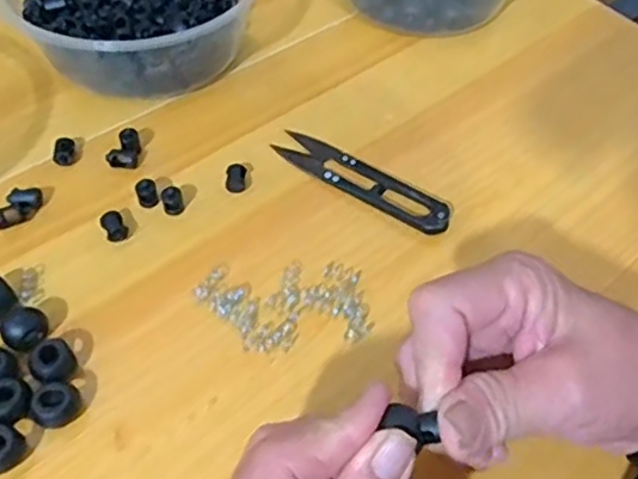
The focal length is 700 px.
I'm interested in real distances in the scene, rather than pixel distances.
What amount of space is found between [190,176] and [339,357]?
12.5 cm

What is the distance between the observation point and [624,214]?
34.5cm

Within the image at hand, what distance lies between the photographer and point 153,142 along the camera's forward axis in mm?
370

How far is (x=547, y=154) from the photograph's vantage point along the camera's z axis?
372mm

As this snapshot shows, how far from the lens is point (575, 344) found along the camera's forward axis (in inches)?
8.42

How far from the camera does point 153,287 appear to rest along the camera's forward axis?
12.65 inches

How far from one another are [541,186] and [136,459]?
0.759ft

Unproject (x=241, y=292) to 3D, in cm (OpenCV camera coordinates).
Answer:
(-3.4, 2.3, 31.6)

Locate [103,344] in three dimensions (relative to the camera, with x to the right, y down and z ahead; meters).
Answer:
(-0.089, 0.043, 0.304)

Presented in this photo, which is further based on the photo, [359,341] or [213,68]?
[213,68]

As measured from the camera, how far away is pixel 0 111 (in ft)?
1.262

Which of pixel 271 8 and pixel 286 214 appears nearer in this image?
pixel 286 214

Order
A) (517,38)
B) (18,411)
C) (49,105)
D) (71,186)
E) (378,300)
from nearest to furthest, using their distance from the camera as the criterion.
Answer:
(18,411) < (378,300) < (71,186) < (49,105) < (517,38)

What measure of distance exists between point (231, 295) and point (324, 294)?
41mm

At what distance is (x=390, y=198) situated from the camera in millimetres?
350

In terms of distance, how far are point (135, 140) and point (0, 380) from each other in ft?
0.439

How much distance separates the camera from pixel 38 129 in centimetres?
37.8

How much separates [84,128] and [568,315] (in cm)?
26.8

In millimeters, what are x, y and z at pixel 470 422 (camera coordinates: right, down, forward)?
(46, 55, 211)

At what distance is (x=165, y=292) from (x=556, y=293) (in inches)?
6.81

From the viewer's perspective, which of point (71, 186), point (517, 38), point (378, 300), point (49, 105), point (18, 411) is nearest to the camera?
point (18, 411)

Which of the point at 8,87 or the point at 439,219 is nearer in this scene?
the point at 439,219

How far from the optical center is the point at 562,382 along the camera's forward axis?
0.685ft
